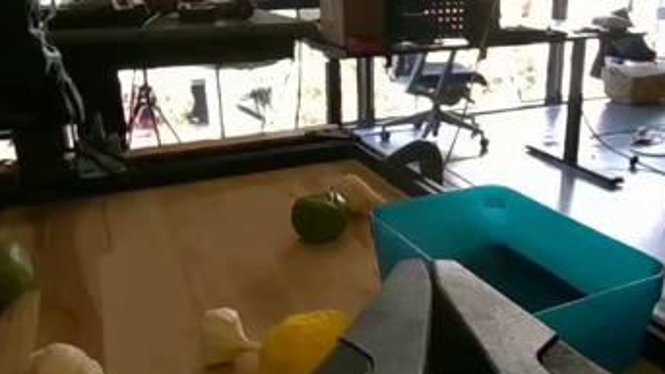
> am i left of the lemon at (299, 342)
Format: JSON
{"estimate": false}
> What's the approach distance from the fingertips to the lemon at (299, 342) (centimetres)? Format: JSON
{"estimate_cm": 20.6}
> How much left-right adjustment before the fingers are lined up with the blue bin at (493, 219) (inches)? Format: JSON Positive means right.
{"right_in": 3.3}
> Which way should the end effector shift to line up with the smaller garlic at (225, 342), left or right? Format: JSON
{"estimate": "left"}
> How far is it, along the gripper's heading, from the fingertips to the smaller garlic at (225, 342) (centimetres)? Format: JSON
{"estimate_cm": 23.8}
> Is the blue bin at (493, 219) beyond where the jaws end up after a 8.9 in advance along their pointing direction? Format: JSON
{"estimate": true}
